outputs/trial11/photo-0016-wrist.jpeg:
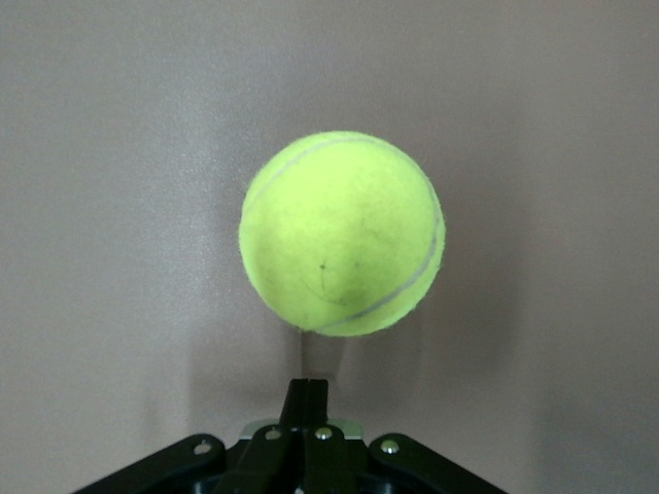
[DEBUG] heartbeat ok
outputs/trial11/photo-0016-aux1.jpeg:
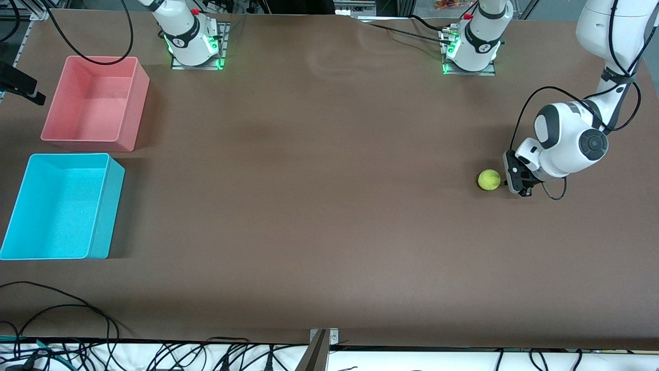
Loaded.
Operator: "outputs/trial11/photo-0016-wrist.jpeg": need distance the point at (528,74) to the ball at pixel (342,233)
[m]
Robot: Approx. 0.118 m
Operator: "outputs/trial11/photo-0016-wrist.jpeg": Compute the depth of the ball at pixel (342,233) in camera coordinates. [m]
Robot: Approx. 0.108 m
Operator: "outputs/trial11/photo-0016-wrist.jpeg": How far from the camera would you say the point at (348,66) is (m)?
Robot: Approx. 0.159 m
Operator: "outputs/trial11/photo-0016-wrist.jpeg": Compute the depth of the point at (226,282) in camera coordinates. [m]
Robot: Approx. 0.160 m
